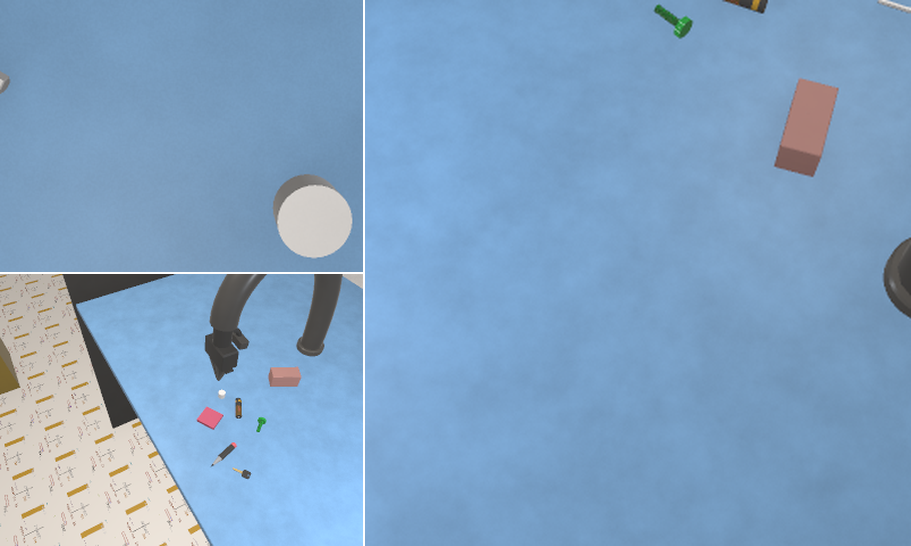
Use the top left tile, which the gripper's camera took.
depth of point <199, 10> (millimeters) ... 177
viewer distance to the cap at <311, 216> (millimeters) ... 163
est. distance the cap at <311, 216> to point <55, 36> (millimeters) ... 95
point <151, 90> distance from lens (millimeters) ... 181
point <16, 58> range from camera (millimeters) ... 184
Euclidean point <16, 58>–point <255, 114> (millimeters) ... 76
